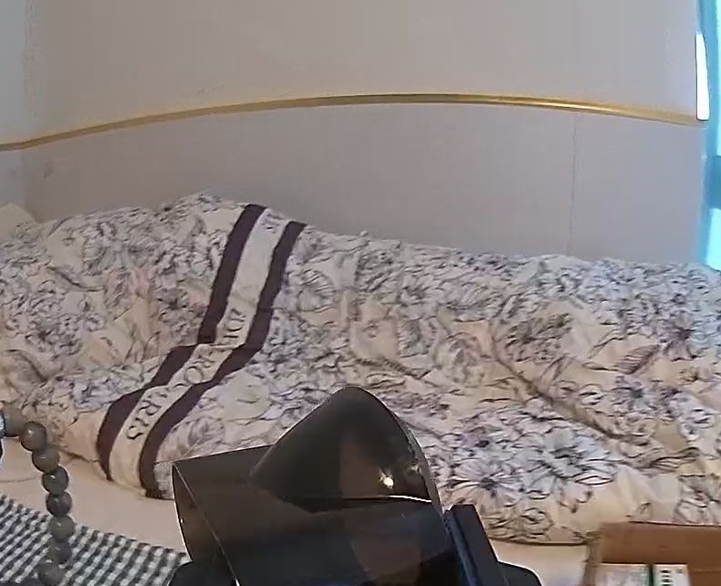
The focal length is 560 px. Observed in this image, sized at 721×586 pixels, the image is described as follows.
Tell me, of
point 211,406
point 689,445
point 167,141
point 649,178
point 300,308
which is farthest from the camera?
point 167,141

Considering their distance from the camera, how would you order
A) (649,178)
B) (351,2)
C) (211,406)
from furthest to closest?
(351,2) > (649,178) > (211,406)

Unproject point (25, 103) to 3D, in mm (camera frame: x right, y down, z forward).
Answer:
(-1174, -715, 1674)

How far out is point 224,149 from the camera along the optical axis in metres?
1.481

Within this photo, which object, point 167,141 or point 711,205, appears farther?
point 167,141

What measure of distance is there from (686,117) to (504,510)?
1.082 metres

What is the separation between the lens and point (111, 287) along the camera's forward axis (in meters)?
1.047

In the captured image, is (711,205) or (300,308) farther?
(711,205)

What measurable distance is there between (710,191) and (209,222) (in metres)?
1.213

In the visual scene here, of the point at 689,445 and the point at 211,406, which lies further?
the point at 211,406

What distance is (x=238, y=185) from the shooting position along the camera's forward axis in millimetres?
1488

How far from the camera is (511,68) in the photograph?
1257 millimetres

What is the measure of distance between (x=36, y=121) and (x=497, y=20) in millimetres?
1500

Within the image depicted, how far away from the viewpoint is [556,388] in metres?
0.773

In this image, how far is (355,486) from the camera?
109 millimetres

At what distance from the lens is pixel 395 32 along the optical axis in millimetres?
1316

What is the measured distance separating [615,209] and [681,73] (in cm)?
39.7

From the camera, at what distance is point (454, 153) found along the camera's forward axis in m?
1.331

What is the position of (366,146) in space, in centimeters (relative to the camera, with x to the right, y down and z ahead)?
(1.5, -36.8, 138.3)

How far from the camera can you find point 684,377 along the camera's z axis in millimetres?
716

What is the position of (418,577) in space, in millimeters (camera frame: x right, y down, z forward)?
(11, 53, 96)

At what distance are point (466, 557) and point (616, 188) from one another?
4.363 feet

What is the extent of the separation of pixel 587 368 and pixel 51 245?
1.053 m
